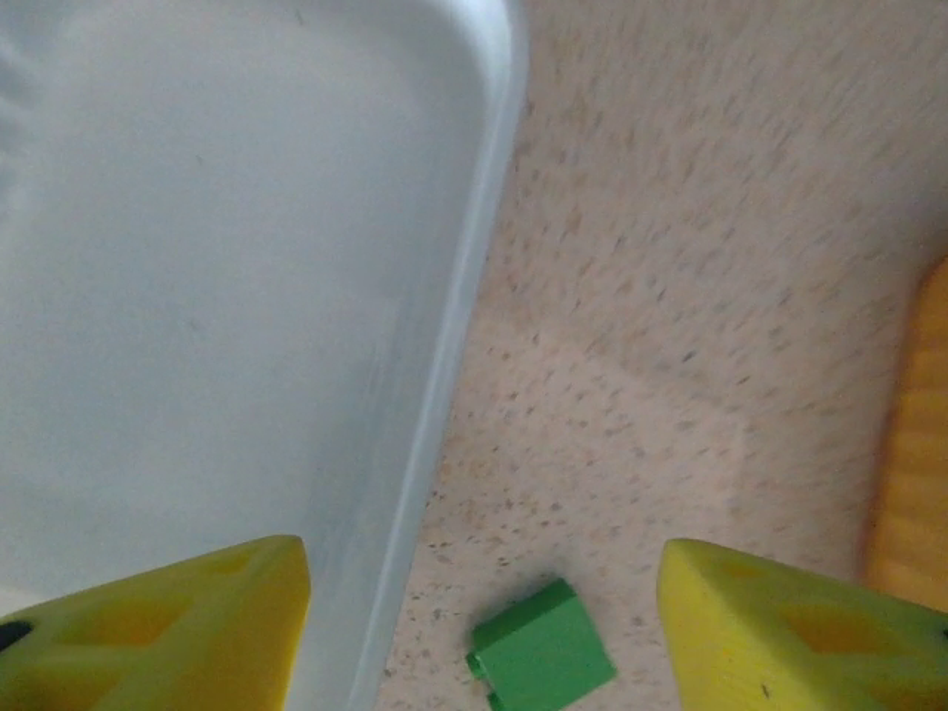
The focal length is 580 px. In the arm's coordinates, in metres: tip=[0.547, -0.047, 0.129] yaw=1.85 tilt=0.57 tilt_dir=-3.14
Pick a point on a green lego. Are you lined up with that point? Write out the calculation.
Green lego: at (542, 649)
Spot straight below the gripper: (431, 478)
Error right in the image ≈ 0.036 m
Error up in the image ≈ -0.055 m
Image right, in the arm's axes = (cos(yaw), sin(yaw)) = (cos(1.85), sin(1.85)) = (-0.276, 0.961)
Image up, in the arm's axes = (-sin(yaw), cos(yaw)) = (-0.961, -0.276)
Move = error right × image right + error up × image up = 0.036 × (-0.276, 0.961) + (-0.055) × (-0.961, -0.276) = (0.043, 0.050) m
Goal = tip + move = (0.547, -0.047) + (0.043, 0.050) = (0.590, 0.003) m
Length of the move = √(0.043² + 0.050²) = 0.066 m
Lined up (within 0.02 m)? 0.066 ≥ 0.02, so no
